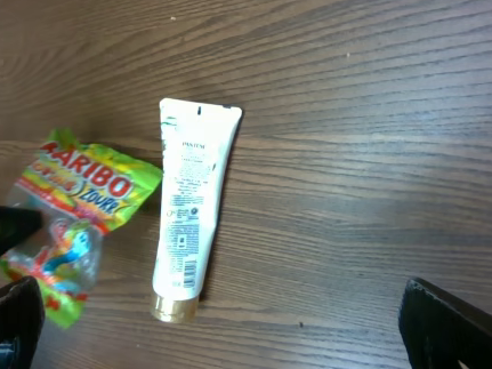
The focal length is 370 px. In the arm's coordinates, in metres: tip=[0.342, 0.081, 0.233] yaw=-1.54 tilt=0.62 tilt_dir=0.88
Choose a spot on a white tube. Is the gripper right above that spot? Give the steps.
White tube: pixel (198, 123)
Going straight down, the gripper lands at: (357, 194)
Gap right in the image: about -0.140 m
Gap up in the image: about 0.060 m
Image right, in the arm's axes = (cos(yaw), sin(yaw)) = (cos(-1.54), sin(-1.54)) = (0.031, -1.000)
Image up, in the arm's axes = (-sin(yaw), cos(yaw)) = (1.000, 0.031)
Move = gap right * image right + gap up * image up = -0.140 * (0.031, -1.000) + 0.060 * (1.000, 0.031) = (0.056, 0.142) m
New position = tip + move = (0.342, 0.081) + (0.056, 0.142) = (0.398, 0.223) m
Distance to move = sqrt(0.056^2 + 0.142^2) = 0.153 m
Lined up (within 0.02 m)? 0.153 >= 0.02, so no
